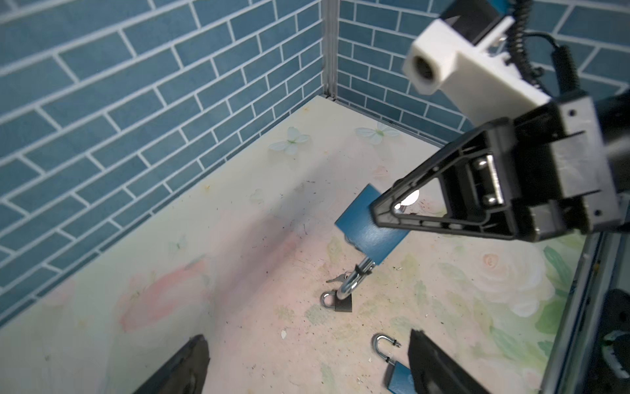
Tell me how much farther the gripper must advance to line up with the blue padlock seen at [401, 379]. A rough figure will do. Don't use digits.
one hundred sixteen millimetres
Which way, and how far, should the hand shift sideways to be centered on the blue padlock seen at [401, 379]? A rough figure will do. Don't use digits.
right by one hundred thirty-five millimetres
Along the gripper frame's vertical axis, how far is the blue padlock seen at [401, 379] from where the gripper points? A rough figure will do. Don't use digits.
down by two hundred forty-one millimetres
